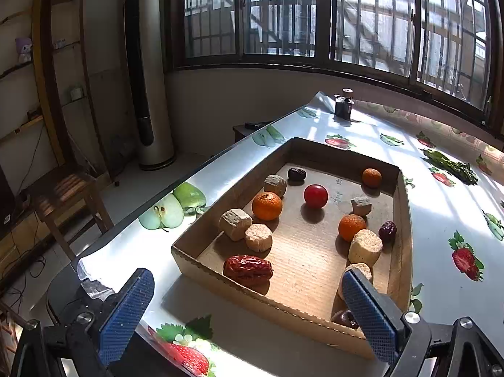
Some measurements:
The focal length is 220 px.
How wide should I open the fingers to get around the red tomato?
3.1 cm
Which is farther out, the shallow cardboard tray or the small dark bottle?
the small dark bottle
If you measured from the camera, would the red tomato or the wooden chair be closer?
the red tomato
How far apart, point to point, are the wooden chair at pixel column 67, row 195 and the red tomato at pixel column 316, row 195?
108.5 cm
